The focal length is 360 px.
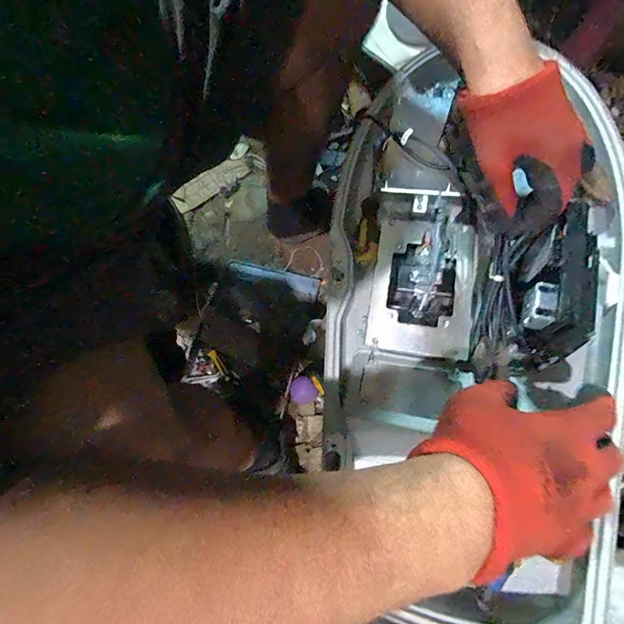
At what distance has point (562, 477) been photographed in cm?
19.6

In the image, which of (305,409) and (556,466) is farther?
(305,409)

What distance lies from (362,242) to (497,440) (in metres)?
0.230

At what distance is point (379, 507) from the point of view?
16.5 centimetres

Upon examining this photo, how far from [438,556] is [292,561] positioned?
0.067m

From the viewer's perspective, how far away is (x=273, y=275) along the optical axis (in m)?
0.799

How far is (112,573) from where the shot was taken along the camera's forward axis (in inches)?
5.13

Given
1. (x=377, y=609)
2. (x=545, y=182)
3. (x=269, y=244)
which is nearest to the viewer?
(x=377, y=609)

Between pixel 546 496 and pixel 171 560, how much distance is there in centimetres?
18.6

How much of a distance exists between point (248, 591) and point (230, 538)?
0.020 m

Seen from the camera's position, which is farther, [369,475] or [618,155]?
[618,155]

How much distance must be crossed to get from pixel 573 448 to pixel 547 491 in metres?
0.035

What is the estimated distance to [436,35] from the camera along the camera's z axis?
0.281m

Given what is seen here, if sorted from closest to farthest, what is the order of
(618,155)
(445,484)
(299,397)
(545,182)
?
1. (445,484)
2. (545,182)
3. (618,155)
4. (299,397)

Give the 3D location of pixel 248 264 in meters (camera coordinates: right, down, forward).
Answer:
(-0.142, -0.106, 0.809)

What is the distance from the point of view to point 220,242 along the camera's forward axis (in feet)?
2.711

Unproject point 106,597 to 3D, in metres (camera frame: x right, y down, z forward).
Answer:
(-0.072, 0.100, 0.126)

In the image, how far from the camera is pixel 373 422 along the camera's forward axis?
12.06 inches

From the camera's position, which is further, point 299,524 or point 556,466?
point 556,466

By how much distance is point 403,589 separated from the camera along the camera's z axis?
0.522 feet

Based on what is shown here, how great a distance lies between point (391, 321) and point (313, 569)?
0.794 feet

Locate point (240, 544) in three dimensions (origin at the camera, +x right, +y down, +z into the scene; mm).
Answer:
(-30, 96, 149)

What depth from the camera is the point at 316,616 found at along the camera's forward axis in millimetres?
150
